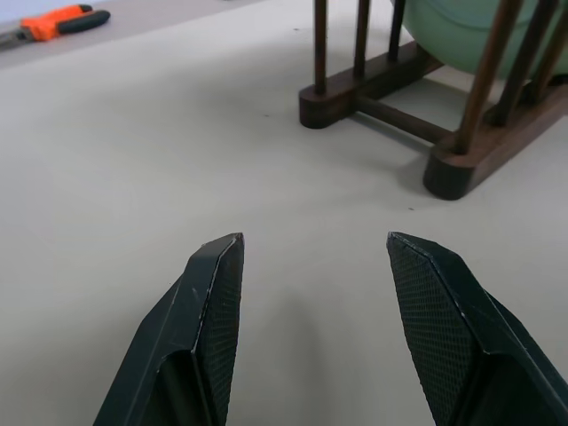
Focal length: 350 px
<question>Pixel (x=484, y=141) is further than pixel (x=234, y=339) by how much?</question>
<answer>0.091 metres.</answer>
<question>camera to pixel (x=264, y=124) longer than camera to pixel (x=444, y=312)?</question>
<answer>Yes.</answer>
<question>Estimate how far from the lens pixel (x=446, y=182) is.</question>
<answer>0.168 metres.</answer>
